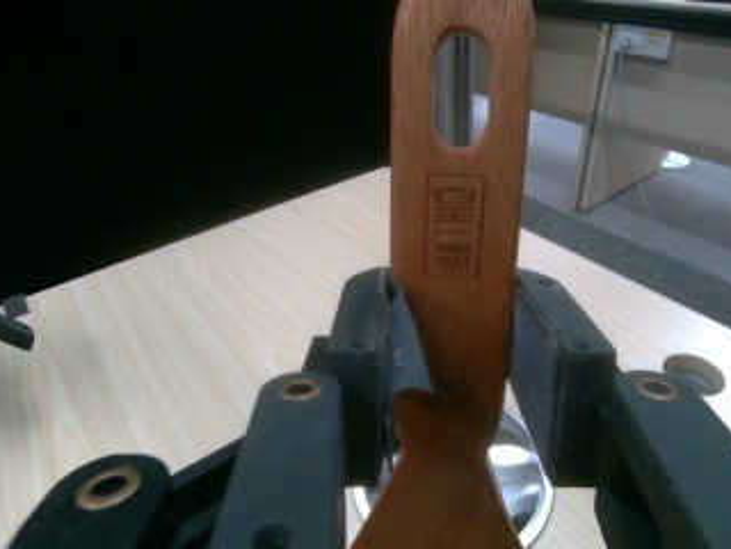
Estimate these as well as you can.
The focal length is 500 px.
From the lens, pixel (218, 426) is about 42.0 cm away.
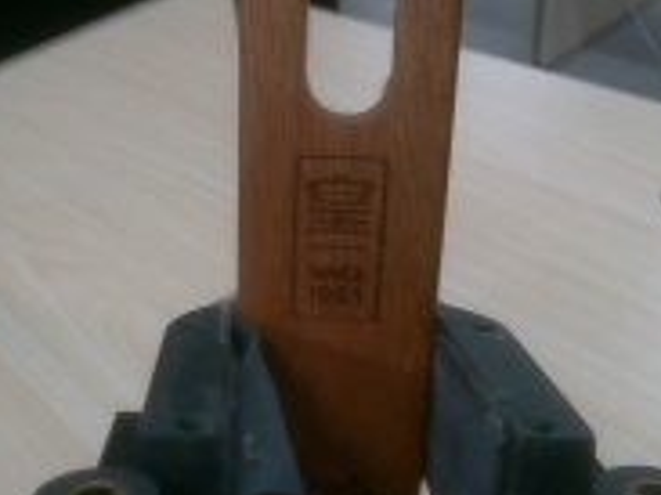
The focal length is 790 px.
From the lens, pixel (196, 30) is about 68.1 cm away.
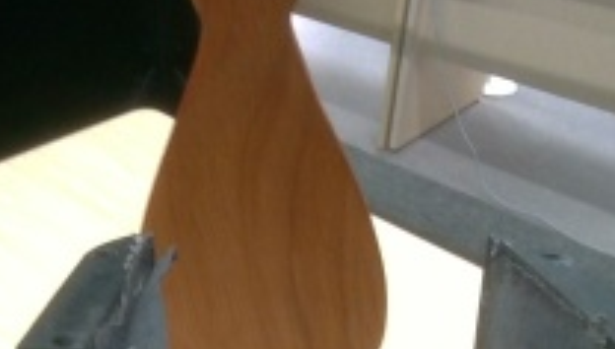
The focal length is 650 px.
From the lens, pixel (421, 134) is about 221.6 cm away.
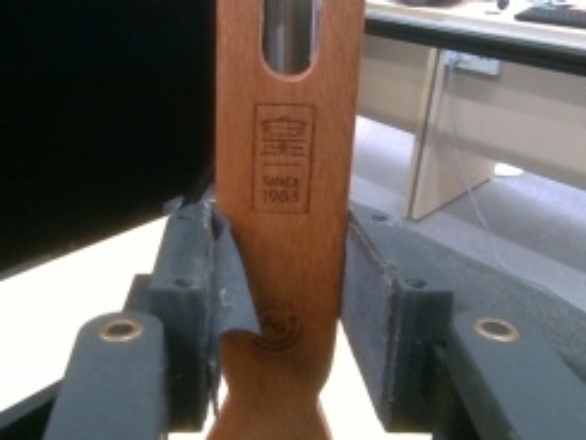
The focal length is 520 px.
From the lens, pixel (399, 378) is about 8.0 cm away.
